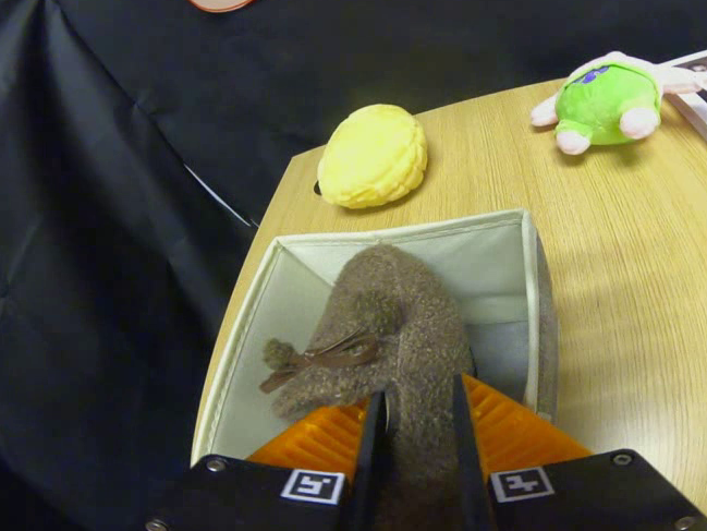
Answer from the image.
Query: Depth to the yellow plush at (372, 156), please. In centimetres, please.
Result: 40.9 centimetres
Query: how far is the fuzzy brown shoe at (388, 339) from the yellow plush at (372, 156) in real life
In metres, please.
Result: 0.317 metres
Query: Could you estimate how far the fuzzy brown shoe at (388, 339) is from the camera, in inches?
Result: 6.0 inches
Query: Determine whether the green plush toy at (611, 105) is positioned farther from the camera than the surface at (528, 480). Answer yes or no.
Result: yes
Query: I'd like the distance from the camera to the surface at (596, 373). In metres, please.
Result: 0.227 metres
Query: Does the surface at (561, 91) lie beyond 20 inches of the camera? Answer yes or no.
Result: no
